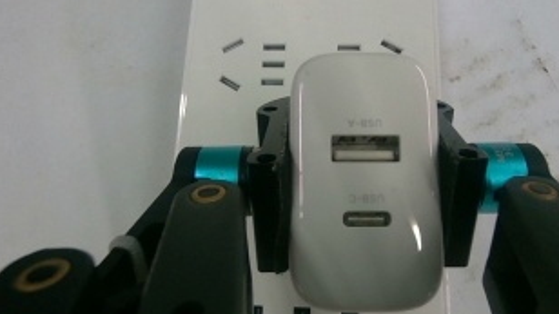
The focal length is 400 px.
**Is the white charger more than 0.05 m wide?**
No

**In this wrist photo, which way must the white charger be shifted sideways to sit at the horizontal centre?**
Left

